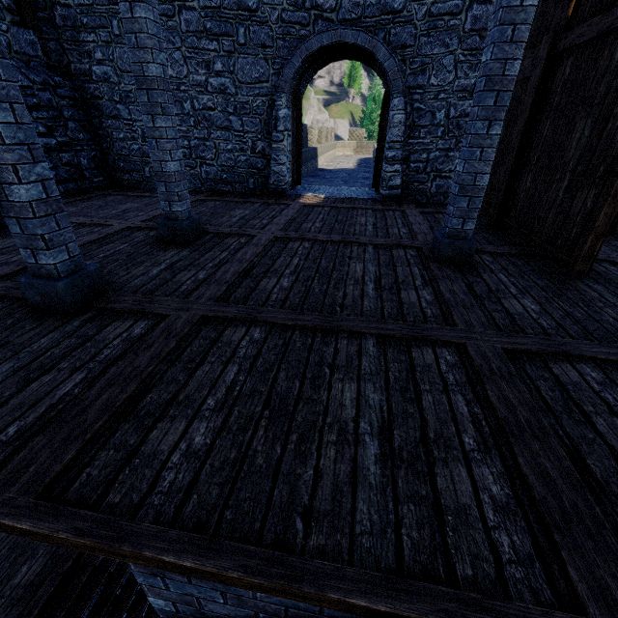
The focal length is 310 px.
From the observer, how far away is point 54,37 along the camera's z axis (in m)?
8.42

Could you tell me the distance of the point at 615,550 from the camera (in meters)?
1.49

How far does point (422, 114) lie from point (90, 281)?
338 inches

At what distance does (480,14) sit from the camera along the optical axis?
276 inches

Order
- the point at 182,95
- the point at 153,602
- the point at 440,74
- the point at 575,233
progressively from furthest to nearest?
the point at 182,95 → the point at 440,74 → the point at 575,233 → the point at 153,602

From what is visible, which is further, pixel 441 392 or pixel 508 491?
pixel 441 392

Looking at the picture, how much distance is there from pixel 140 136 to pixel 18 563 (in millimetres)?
11550

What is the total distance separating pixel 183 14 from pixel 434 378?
10.6 metres

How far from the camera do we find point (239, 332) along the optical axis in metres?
3.09

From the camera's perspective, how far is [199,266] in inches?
179

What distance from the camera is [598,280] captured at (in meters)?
4.40

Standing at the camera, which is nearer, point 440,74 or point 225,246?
point 225,246

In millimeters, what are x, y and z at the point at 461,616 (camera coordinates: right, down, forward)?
(630, 1273, 1279)

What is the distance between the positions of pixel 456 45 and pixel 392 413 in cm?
913

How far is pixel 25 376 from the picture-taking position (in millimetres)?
2500

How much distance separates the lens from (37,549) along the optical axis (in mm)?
7344

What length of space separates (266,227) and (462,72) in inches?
248

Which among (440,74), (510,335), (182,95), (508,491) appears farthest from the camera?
(182,95)

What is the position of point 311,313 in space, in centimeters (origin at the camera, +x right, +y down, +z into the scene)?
(3, 5, 338)

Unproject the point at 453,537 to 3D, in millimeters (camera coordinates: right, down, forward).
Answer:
(729, 1153, 1560)

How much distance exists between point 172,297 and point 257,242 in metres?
2.16

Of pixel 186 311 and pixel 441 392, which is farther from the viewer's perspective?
pixel 186 311

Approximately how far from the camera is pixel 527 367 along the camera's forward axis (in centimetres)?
271
